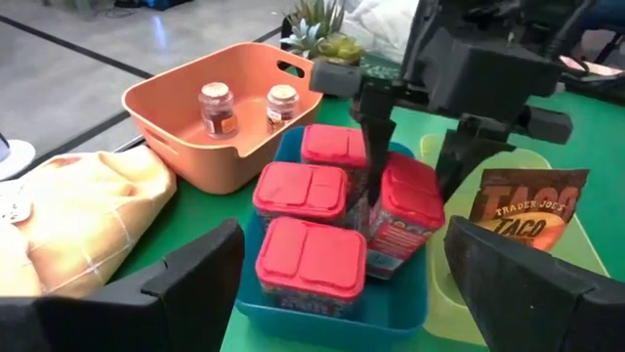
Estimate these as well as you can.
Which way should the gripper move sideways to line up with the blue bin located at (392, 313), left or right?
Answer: right
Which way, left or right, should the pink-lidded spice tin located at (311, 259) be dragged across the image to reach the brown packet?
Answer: right
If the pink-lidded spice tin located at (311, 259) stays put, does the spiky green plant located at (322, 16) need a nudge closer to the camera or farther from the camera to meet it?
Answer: closer
